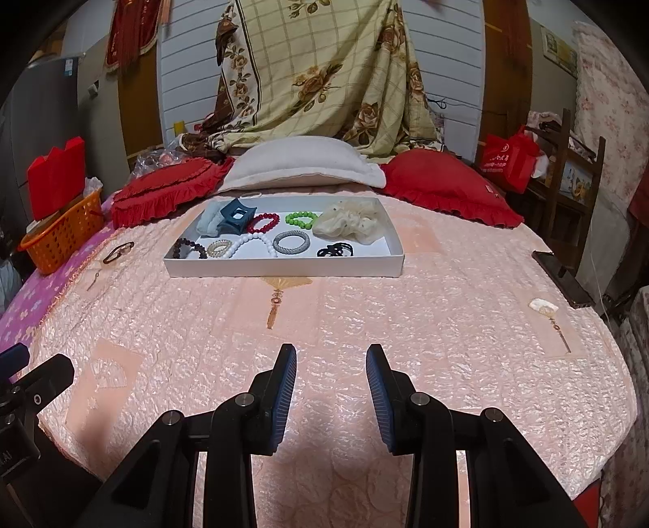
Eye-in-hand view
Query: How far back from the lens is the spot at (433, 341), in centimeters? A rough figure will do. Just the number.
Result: 24
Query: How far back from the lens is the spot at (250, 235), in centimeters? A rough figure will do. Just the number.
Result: 39
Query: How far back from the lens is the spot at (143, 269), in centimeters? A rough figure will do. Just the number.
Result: 34
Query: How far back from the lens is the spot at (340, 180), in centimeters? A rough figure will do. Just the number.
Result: 55
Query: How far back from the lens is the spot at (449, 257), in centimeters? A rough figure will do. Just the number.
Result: 36
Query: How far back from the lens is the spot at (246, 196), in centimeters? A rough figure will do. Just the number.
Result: 56
